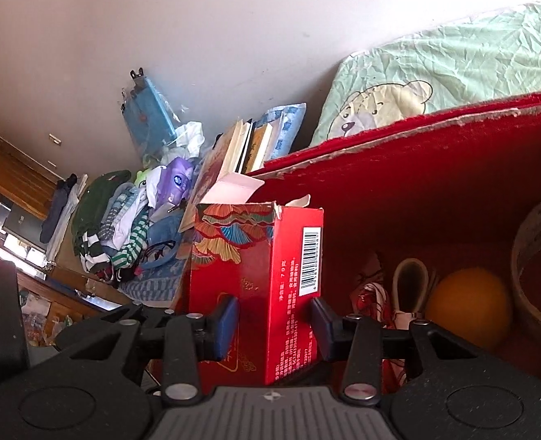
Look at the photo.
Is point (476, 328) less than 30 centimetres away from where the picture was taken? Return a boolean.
true
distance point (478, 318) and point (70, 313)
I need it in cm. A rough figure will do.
Just about 263 centimetres.
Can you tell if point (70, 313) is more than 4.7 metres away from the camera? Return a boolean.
false
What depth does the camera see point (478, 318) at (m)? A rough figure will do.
Approximately 0.14 metres.
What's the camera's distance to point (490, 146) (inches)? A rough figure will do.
It's roughly 5 inches from the lens.
